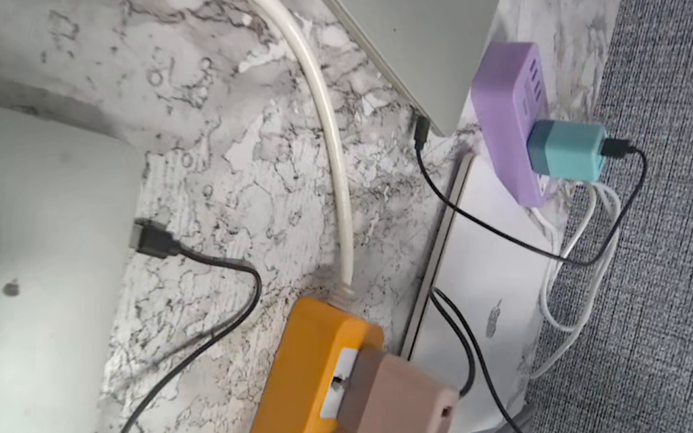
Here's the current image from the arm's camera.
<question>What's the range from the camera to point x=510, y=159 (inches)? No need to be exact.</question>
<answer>Somewhere near 16 in.</answer>
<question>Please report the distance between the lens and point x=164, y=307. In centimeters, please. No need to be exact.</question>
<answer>Close to 17 cm.</answer>
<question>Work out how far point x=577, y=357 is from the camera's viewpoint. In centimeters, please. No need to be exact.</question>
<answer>That's 75 cm.</answer>
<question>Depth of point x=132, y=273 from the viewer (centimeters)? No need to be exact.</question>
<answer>It's roughly 15 cm from the lens.</answer>
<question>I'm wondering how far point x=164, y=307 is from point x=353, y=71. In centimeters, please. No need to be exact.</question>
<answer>About 14 cm.</answer>
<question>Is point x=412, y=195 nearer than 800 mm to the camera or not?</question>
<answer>yes</answer>
